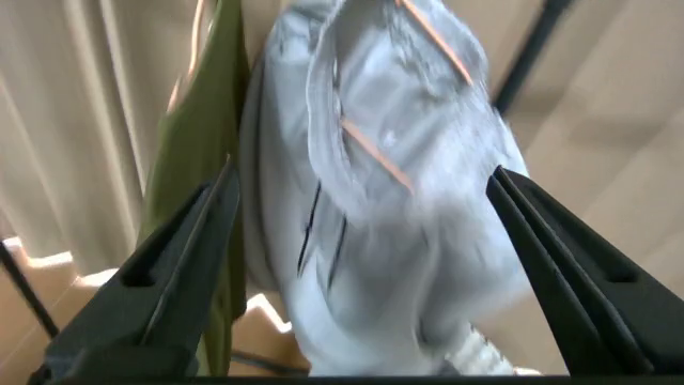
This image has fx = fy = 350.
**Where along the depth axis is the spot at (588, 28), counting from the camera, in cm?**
Roughly 51.2 cm

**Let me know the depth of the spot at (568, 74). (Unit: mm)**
Roughly 566 mm

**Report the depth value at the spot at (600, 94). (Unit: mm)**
Roughly 589 mm

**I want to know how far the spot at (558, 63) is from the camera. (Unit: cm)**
Roughly 55.3 cm

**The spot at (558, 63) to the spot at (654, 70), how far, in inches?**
Roughly 6.2 in

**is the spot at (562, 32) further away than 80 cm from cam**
No

